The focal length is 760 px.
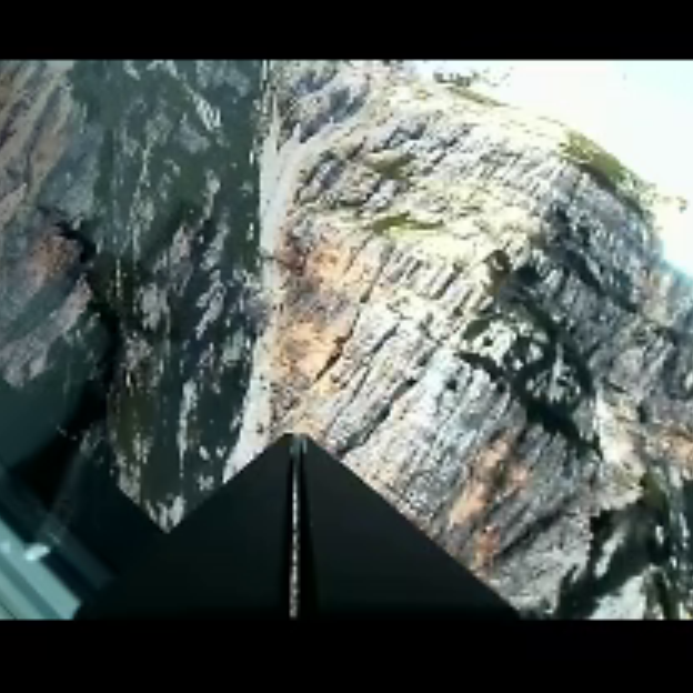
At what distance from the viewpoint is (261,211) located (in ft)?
1.512

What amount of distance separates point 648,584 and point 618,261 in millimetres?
176

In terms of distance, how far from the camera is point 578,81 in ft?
1.456

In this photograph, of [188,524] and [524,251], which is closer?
[188,524]

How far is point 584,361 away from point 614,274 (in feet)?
0.163

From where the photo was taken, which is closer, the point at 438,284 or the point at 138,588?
the point at 138,588

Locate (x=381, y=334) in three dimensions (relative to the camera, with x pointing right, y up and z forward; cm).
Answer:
(2.0, 0.7, 43.8)

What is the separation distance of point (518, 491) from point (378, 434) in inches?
3.25

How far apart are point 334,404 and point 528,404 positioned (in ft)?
0.349

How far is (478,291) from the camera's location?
1.426 feet

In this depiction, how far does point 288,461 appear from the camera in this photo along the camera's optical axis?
5.72 inches

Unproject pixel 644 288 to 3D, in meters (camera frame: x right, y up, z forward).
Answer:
(0.160, 0.031, 0.428)

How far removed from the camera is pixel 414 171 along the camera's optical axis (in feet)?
1.483

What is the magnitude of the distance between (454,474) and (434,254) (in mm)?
124

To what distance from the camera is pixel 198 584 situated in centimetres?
9.9

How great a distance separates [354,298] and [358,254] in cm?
2.5

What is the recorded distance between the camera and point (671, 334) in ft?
1.399

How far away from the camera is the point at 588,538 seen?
42.6 cm

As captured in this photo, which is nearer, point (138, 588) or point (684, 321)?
point (138, 588)

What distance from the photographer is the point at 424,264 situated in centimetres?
44.1

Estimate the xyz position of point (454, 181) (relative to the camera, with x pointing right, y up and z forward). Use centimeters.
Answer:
(6.1, 9.4, 44.7)
